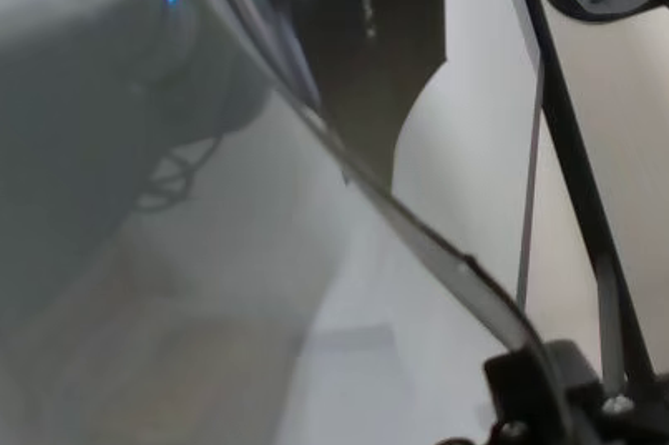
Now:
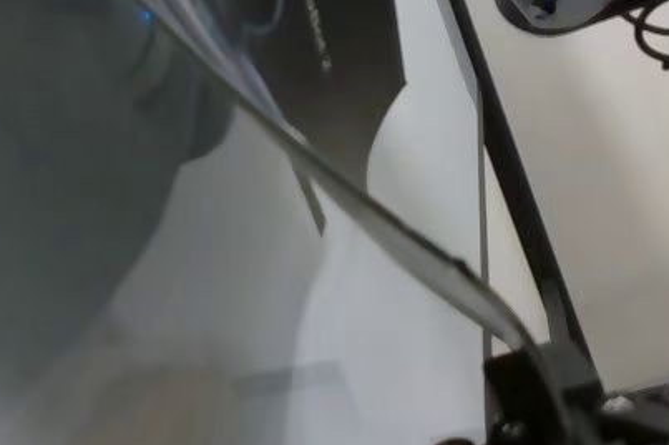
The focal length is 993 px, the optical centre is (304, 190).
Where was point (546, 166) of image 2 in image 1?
[608, 143]
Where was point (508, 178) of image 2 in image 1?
[567, 153]
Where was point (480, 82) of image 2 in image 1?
[543, 53]
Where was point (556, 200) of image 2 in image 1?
[616, 177]
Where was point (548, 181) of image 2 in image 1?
[608, 158]
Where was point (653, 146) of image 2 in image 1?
out of view
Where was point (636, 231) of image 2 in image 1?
out of view
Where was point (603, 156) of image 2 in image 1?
[666, 136]
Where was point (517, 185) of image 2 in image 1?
[575, 160]
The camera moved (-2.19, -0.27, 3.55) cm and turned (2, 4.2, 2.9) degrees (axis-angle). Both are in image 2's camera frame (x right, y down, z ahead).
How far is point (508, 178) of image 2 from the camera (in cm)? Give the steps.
In image 1: (567, 153)
Lens distortion: small
With the camera's turn undone = (567, 153) rotated by (-2, -4.2, -2.9) degrees = (489, 177)
Parallax in x = 489 - 508 = -19 px
Pixels from centre = 489 - 304 = 185 px
Depth = (focal length · move right - pixels from centre · move ahead) / parallax = (993 · (-2.19) - 185 · 3.55) / (-19) = (-2174.67 - 656.75) / (-19) = -2831.42 / (-19) = 149.0 cm
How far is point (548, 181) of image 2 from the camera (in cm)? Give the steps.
In image 1: (608, 158)
Lens distortion: small
With the camera's turn undone = (608, 158) rotated by (-2, -4.2, -2.9) degrees = (529, 180)
Parallax in x = 529 - 548 = -19 px
Pixels from centre = 529 - 304 = 225 px
Depth = (focal length · move right - pixels from centre · move ahead) / parallax = (993 · (-2.19) - 225 · 3.55) / (-19) = (-2174.67 - 798.75) / (-19) = -2973.42 / (-19) = 156.5 cm
